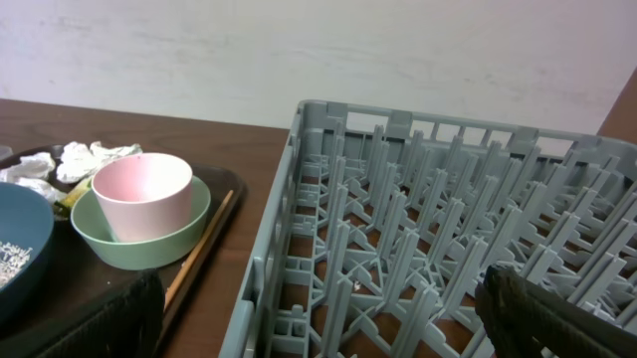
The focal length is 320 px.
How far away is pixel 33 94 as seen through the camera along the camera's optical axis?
0.597 metres

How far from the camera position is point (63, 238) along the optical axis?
1.035 ft

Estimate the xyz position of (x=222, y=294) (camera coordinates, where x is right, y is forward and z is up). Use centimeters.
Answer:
(-8.1, 28.1, -10.2)

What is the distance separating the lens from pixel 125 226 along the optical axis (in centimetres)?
25.4

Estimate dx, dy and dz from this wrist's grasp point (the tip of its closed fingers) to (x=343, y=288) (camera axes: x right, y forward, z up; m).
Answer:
(0.017, 0.102, -0.033)

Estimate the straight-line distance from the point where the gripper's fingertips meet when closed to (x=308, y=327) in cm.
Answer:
17.1

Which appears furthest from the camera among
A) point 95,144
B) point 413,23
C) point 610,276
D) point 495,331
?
point 413,23

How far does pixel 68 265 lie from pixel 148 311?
271mm

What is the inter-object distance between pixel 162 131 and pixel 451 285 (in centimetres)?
49.5

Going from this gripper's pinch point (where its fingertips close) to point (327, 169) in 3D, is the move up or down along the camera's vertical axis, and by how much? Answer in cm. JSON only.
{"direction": "up", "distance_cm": 4.6}

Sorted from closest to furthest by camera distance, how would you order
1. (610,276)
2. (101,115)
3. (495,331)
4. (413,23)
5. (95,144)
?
1. (495,331)
2. (610,276)
3. (95,144)
4. (413,23)
5. (101,115)

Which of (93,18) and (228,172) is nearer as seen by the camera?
(228,172)

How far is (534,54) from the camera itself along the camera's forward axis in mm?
537

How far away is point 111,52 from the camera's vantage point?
555 millimetres

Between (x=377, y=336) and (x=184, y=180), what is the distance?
206 millimetres

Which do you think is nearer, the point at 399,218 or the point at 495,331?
the point at 495,331

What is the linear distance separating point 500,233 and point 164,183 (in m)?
0.311

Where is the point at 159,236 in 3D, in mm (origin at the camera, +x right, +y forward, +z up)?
(-130, 268, -49)

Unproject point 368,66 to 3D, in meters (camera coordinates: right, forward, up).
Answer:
(0.092, 0.555, 0.192)

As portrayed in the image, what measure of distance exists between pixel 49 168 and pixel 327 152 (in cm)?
35.1

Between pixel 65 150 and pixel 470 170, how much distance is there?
0.510m

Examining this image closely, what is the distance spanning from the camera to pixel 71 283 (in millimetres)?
273

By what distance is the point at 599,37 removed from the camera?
52.2 cm

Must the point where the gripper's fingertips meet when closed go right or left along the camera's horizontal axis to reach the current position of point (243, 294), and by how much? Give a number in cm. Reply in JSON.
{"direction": "left", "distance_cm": 3.8}

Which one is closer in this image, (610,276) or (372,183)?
(610,276)

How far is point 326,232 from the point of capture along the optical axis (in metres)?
0.358

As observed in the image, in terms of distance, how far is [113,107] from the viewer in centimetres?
60.5
